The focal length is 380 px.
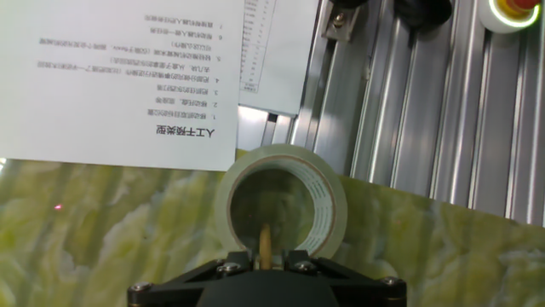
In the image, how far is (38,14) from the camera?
344 millimetres

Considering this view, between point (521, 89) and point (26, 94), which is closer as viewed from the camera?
point (26, 94)

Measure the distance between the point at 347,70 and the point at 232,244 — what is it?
8.00 inches

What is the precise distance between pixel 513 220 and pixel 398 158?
125 millimetres

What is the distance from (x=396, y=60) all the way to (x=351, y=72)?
4.9 centimetres

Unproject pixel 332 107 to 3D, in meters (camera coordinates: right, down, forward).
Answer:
(0.055, -0.041, 0.366)

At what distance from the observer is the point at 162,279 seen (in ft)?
1.045

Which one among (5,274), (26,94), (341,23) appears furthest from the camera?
(341,23)

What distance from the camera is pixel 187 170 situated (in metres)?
0.337

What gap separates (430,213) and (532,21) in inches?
8.36

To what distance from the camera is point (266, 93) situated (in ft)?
1.174

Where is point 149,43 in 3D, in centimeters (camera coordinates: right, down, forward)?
(-11.4, -9.6, 35.2)

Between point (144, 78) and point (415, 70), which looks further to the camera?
point (415, 70)

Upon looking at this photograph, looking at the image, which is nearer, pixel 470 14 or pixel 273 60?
pixel 273 60

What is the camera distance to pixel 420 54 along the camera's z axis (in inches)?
15.26

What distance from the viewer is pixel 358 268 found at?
0.340 metres

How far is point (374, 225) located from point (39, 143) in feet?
0.977

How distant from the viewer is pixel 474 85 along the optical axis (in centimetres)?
38.9

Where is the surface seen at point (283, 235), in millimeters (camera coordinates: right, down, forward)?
(7, 75, 337)

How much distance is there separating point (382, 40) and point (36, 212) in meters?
0.349

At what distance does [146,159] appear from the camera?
33.4 centimetres

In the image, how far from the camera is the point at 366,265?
34.1cm

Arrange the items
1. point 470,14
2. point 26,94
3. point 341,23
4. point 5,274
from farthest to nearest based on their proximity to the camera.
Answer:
point 470,14 → point 341,23 → point 26,94 → point 5,274
